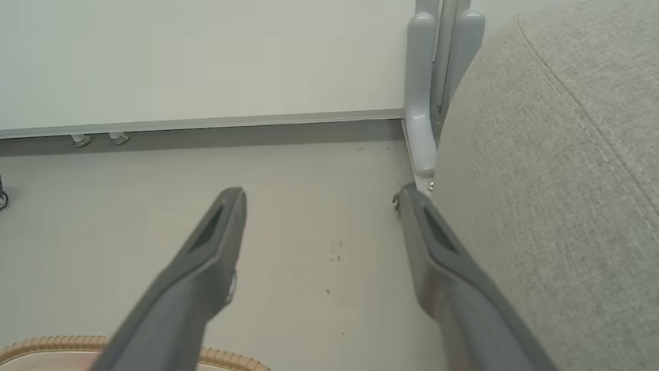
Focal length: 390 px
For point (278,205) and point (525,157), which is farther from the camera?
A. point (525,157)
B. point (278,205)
B.

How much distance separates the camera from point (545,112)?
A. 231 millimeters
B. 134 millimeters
A.

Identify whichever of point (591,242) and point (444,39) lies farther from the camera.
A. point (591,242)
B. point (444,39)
B.

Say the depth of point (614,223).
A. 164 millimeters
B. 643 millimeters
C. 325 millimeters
A.

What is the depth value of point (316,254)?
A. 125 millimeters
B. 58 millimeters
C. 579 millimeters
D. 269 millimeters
C.

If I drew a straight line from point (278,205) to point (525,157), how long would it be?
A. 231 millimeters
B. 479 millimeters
B.

